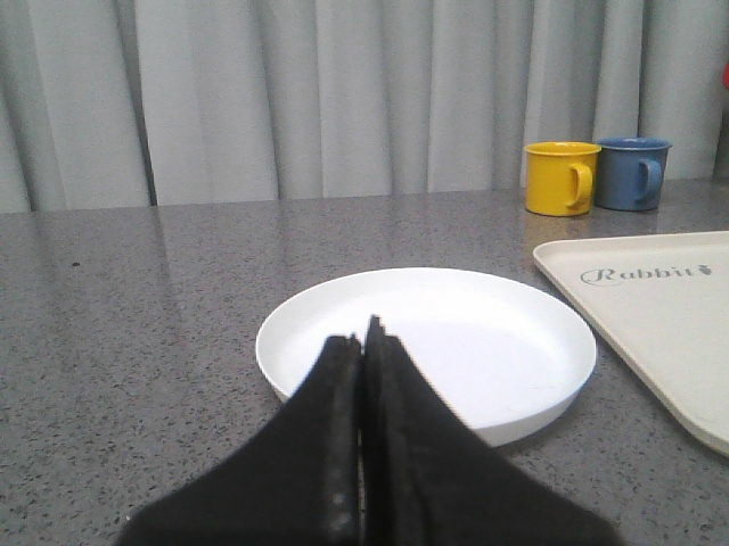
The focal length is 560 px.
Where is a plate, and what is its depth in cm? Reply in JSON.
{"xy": [507, 355], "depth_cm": 32.4}
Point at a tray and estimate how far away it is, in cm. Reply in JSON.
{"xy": [652, 292], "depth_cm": 39.4}
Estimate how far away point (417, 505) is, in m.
0.065
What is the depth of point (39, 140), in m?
0.685
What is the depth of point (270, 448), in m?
0.075
